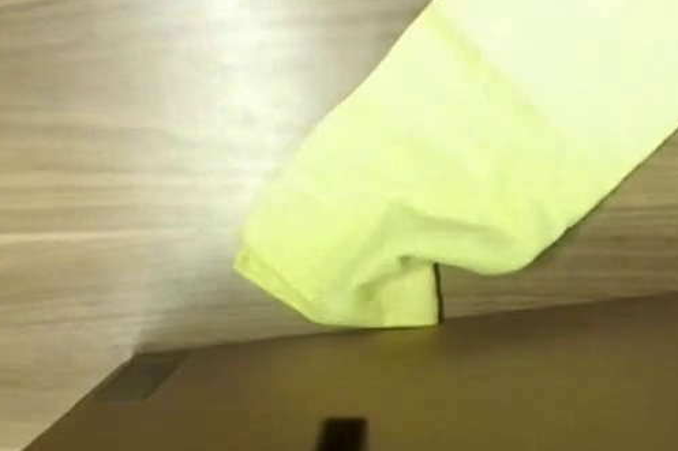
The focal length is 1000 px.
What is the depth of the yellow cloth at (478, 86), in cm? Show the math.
True size ≈ 15.7 cm
Edges: (414, 22), (595, 203)
Apparent size = √((595 − 414)² + (203 − 22)²) = 256 px
Depth = focal length × true size ÷ apparent size = 1000 × 15.7 ÷ 256 = 61.3 cm
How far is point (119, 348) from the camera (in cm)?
70.9
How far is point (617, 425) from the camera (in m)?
0.47
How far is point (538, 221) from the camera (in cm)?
63.4
